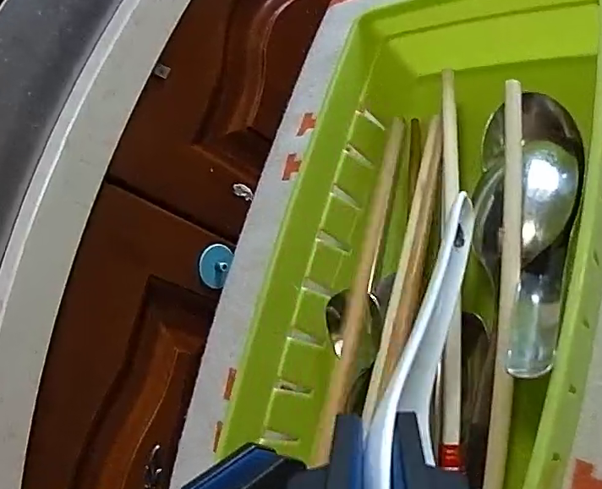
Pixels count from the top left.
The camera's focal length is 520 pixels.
Question: What depth does the camera see the spot at pixel (228, 99) at?
Answer: roughly 44 cm

Question: Measure how far the spot at pixel (117, 392) and the spot at pixel (569, 275) are from each other.
Answer: roughly 33 cm

Question: is the camera less than 80 cm away from the spot at pixel (101, 390)
Answer: yep

